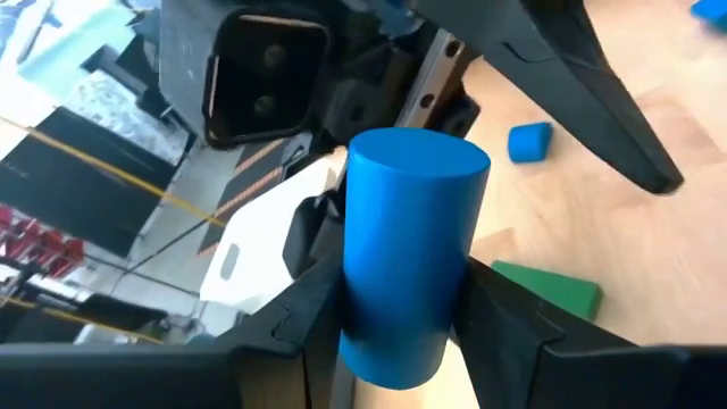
<question>Is the robot's gripper left of the green block at pixel (571, 293) in this frame?</question>
<answer>yes</answer>
<question>The green block at pixel (571, 293) stays where it is. Does the blue cylinder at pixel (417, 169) need to be moved left or right to reach it?</question>
<answer>right</answer>
<question>compared to the blue cylinder, is the green block at pixel (571, 293) closer to or farther from the camera?</question>
<answer>farther</answer>
<question>When the green block at pixel (571, 293) is moved to the blue cylinder, is the motion up or down in the image?</question>
<answer>up</answer>
